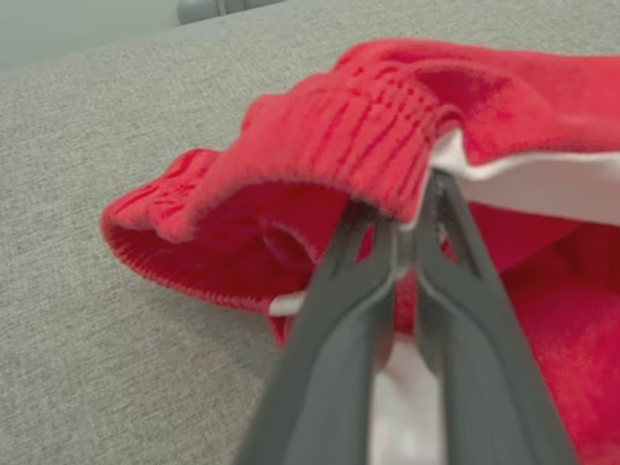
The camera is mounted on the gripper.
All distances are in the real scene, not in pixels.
(1) dist pixel [17, 447] to pixel [164, 290]? No need to be exact.
Solution: Approx. 6 cm
(2) More than 37 cm between the camera and pixel [17, 447]? (yes/no)
Solution: No
(3) quick q: pixel [159, 1] under 40 cm from the cam? (yes/no)
Solution: No
(4) How far back from pixel [467, 386] is pixel [54, 54] along the optical axis? No need to be exact.
Solution: Approx. 55 cm
(5) Given pixel [153, 27] and pixel [80, 443], return the one farther from the camera.
Solution: Pixel [153, 27]
(6) Pixel [164, 290] closer than 10 cm to the lens? (yes/no)
Solution: No
